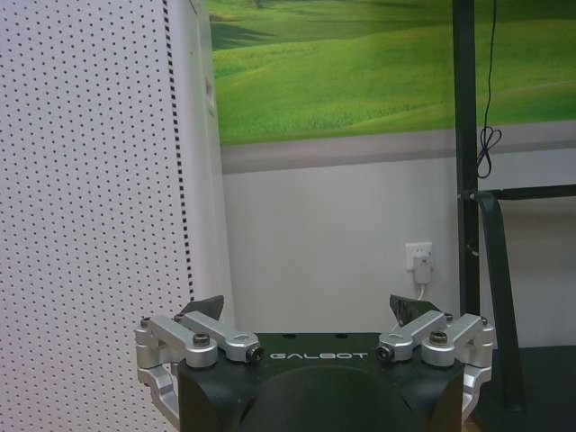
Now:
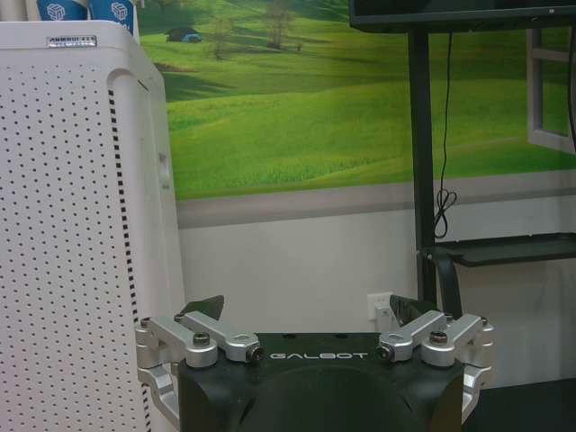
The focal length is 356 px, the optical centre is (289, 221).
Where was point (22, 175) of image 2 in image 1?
[86, 80]
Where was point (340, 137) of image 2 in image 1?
[380, 83]
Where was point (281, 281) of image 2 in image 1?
[319, 227]
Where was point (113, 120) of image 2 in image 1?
[168, 29]
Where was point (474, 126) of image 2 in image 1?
[521, 70]
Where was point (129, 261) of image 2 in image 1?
[180, 164]
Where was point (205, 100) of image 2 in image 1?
[247, 48]
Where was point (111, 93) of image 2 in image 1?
[166, 3]
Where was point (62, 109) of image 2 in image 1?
[122, 18]
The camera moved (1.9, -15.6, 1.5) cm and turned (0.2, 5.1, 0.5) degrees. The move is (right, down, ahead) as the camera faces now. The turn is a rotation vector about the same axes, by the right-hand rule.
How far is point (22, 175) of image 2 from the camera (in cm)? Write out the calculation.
Same point in image 1: (86, 80)
Lens distortion: small
With the camera's turn undone = (86, 80) rotated by (-0.2, -5.1, -0.5) degrees = (41, 75)
Parallax in y = 75 - 175 = -100 px
Pixels from centre = 75 - 221 = -146 px
Depth = (focal length * move down - pixels from centre * move ahead) / parallax = (356 * (-15.6) - (-146) * 1.5) / (-100) = (-5553.6 - (-219)) / (-100) = -5334.6 / (-100) = 53.3 cm
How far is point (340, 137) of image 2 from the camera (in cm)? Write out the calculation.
Same point in image 1: (380, 83)
Lens distortion: small
With the camera's turn undone = (380, 83) rotated by (-0.2, -5.1, -0.5) degrees = (346, 86)
Parallax in y = 86 - 137 = -51 px
Pixels from centre = 86 - 221 = -135 px
Depth = (focal length * move down - pixels from centre * move ahead) / parallax = (356 * (-15.6) - (-135) * 1.5) / (-51) = (-5553.6 - (-202.5)) / (-51) = -5351.1 / (-51) = 104.9 cm
